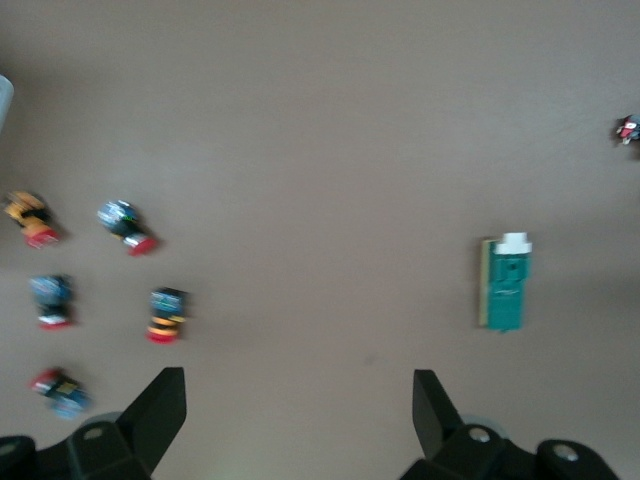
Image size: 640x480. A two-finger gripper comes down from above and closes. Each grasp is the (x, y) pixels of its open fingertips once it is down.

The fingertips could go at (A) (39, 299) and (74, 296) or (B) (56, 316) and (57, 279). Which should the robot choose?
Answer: A

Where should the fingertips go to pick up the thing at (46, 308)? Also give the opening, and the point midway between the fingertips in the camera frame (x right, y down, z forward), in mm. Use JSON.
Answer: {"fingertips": [[50, 271], [63, 329]], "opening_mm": 90, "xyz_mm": [-399, 84, 575]}

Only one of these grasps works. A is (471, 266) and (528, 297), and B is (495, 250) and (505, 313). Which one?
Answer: A

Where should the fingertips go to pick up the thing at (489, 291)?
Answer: [[468, 283], [531, 277]]

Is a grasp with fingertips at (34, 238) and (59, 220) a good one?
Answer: Yes

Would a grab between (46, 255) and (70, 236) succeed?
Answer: No

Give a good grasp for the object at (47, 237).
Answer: [[31, 189], [47, 247]]

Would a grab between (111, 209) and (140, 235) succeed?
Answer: No

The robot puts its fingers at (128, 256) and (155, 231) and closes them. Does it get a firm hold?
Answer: Yes

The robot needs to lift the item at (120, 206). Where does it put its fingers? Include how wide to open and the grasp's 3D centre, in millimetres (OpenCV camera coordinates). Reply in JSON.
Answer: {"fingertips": [[117, 239], [144, 219]], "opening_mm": 51, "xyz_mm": [-277, -21, 555]}

